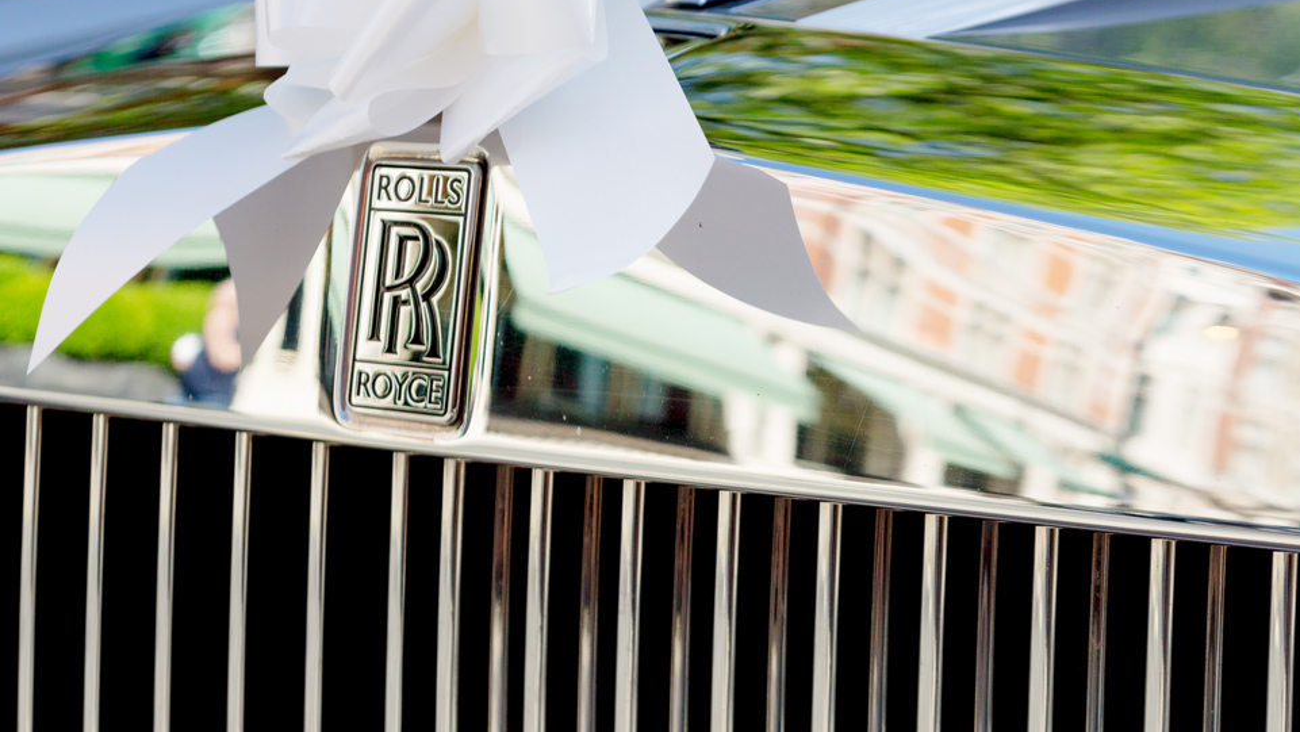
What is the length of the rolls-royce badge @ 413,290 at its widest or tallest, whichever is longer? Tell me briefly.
I'd say 6.0 centimetres.
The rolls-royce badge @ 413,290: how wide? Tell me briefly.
2.7 centimetres or so.
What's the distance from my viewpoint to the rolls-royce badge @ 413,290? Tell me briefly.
I'd say 70.1 centimetres.
